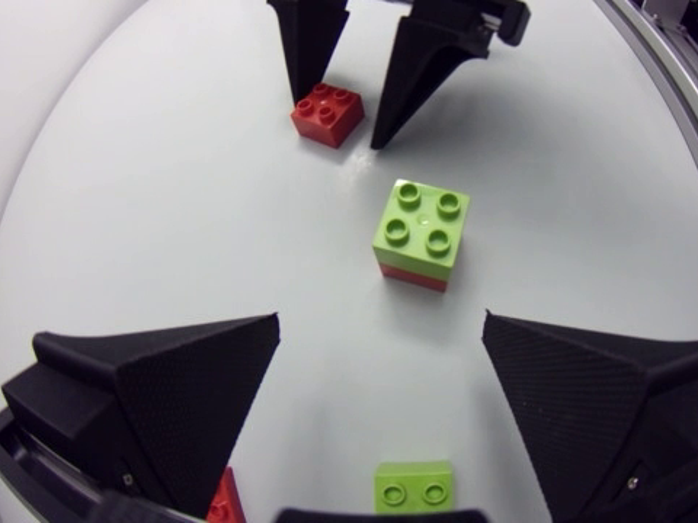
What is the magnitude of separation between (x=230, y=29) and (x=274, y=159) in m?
0.22

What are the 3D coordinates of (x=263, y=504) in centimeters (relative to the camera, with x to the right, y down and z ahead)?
(-4.6, 12.4, 13.1)

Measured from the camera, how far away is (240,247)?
179 millimetres

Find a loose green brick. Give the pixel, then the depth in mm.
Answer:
[413, 487], 107 mm

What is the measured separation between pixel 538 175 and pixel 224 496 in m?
0.24

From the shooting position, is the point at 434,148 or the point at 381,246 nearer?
the point at 381,246

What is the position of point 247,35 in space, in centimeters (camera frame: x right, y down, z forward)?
(-10.7, -22.2, 26.3)

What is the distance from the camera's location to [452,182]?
0.17 m

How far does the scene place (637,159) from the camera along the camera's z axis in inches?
5.72

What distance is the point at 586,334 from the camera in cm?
6.3

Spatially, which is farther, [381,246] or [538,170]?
[538,170]

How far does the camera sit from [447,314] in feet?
0.48

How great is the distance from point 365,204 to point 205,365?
0.12 m

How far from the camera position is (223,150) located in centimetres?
20.8

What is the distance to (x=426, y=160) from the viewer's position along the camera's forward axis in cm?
17.4

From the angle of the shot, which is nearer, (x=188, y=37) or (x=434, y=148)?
(x=434, y=148)

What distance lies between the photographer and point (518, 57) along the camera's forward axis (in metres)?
0.19

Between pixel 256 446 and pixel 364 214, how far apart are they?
132 mm
